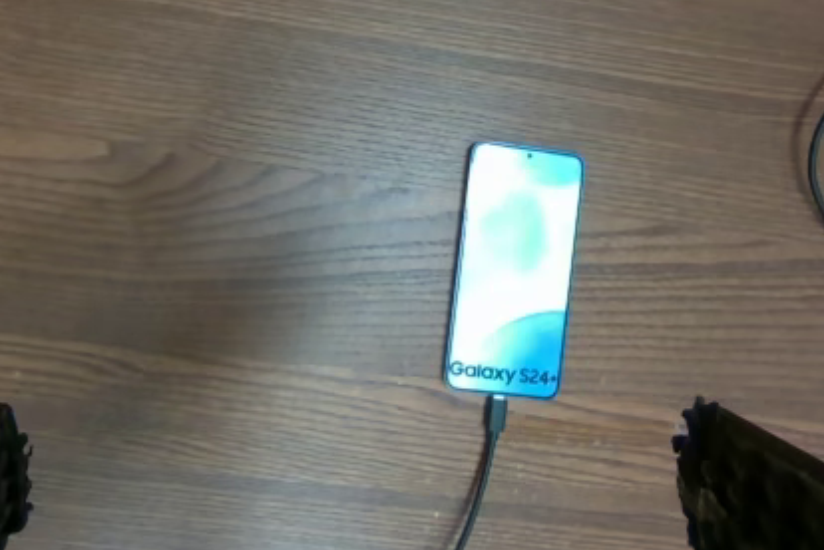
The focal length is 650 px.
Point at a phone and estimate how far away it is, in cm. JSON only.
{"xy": [522, 206], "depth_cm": 41.2}
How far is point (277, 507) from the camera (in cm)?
40.0
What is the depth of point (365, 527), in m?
0.406
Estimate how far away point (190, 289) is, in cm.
39.7
